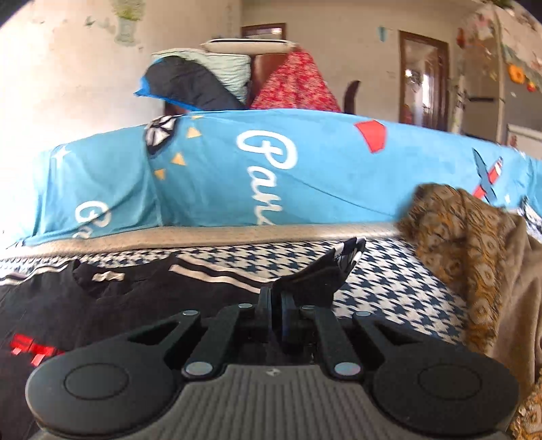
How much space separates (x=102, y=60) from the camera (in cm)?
78.3

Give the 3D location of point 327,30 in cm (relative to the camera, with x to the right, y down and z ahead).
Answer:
(77.3, -286.0, 260.1)

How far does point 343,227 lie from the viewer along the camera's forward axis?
350mm

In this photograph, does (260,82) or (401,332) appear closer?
(401,332)

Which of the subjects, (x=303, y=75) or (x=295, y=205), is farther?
(x=303, y=75)

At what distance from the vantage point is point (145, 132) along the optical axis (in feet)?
1.047

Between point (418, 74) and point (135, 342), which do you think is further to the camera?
point (418, 74)

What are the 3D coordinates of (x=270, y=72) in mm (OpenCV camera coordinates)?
(-7, -751, 995)

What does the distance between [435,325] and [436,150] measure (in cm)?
32.6

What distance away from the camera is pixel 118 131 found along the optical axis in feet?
1.067

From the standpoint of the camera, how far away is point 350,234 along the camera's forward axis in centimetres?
34.0

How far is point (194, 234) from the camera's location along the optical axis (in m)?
0.332

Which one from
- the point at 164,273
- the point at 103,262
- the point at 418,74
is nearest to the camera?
the point at 164,273

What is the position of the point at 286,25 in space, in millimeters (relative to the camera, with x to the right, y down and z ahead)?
(196, -2989, 2663)

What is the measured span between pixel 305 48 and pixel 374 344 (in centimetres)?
381.8

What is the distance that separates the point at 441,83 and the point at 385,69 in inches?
37.12

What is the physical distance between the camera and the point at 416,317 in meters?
0.212

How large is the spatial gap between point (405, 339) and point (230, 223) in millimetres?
308

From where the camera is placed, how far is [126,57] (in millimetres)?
922

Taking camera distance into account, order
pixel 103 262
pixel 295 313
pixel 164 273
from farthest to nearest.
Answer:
pixel 103 262 > pixel 164 273 > pixel 295 313

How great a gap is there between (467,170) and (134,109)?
146.5 cm

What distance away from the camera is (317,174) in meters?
0.353

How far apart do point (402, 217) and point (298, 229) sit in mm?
183
